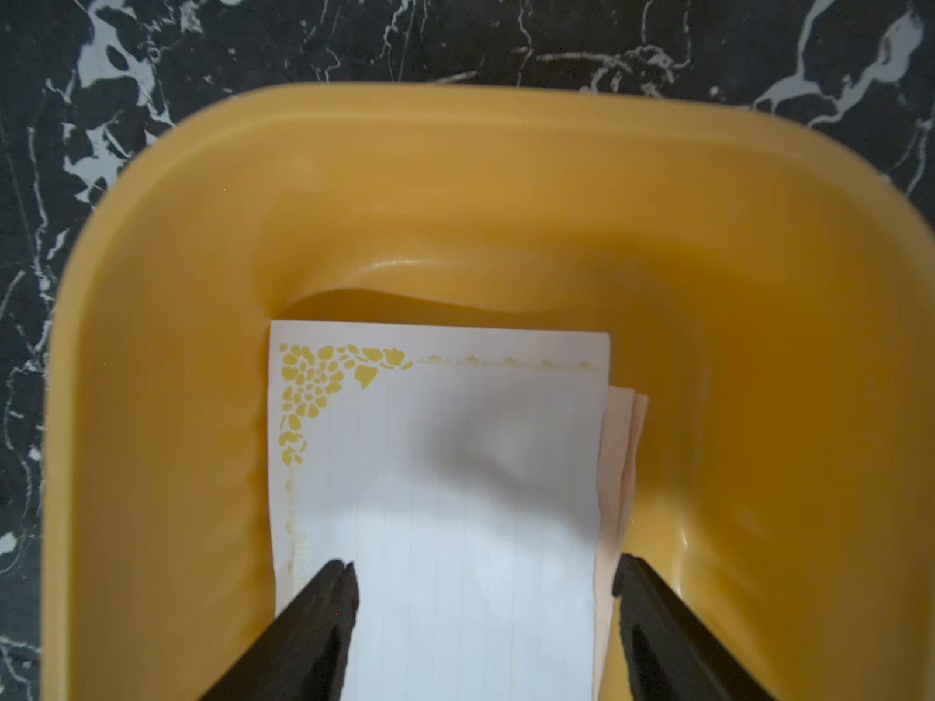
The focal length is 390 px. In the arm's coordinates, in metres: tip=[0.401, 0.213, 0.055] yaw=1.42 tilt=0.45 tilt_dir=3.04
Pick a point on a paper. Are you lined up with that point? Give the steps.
Paper: pixel (439, 485)
Spot straight below the gripper: (490, 544)
Gap right in the image ≈ -0.015 m
Gap up in the image ≈ 0.015 m
Image right, in the arm's axes = (cos(yaw), sin(yaw)) = (cos(1.42), sin(1.42)) = (0.150, 0.989)
Image up, in the arm's axes = (-sin(yaw), cos(yaw)) = (-0.989, 0.150)
Move = gap right × image right + gap up × image up = -0.015 × (0.150, 0.989) + 0.015 × (-0.989, 0.150) = (-0.017, -0.013) m
New position = tip + move = (0.401, 0.213) + (-0.017, -0.013) = (0.384, 0.200) m
Length of the move = √((-0.017)² + (-0.013)²) = 0.021 m
Lined up (within 0.02 m)? 0.021 ≥ 0.02, so no
